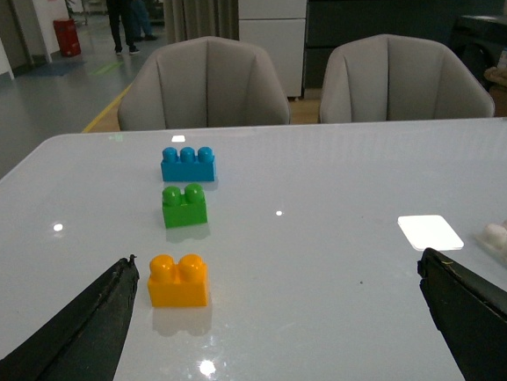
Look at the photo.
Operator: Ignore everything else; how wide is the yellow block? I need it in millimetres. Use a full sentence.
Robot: Measured across, the yellow block comes to 65 millimeters.
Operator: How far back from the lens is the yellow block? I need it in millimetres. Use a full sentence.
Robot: From the viewpoint of this photo, the yellow block is 376 millimeters away.
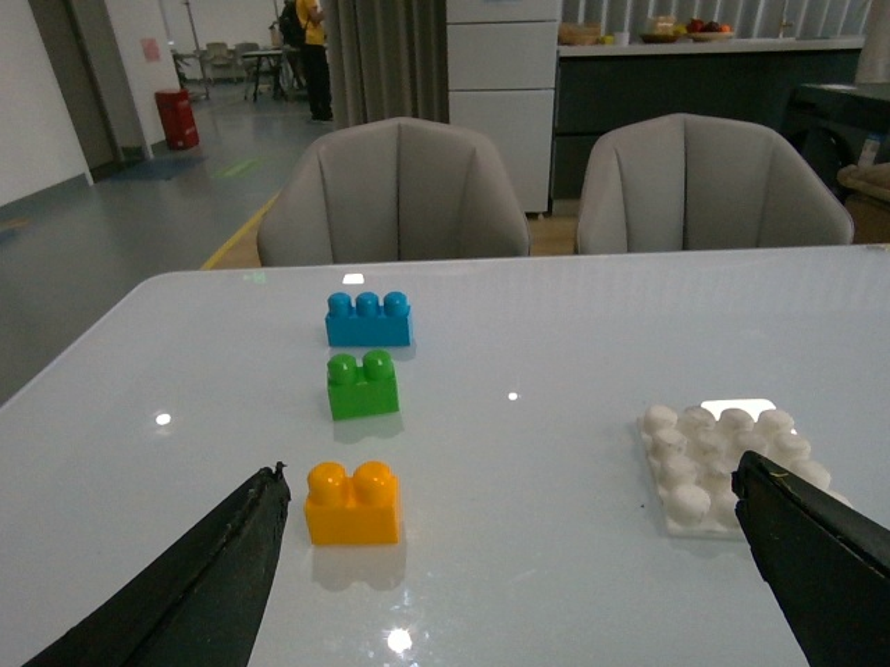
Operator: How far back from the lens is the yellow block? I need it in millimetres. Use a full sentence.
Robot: From the viewpoint of this photo, the yellow block is 376 millimeters away.
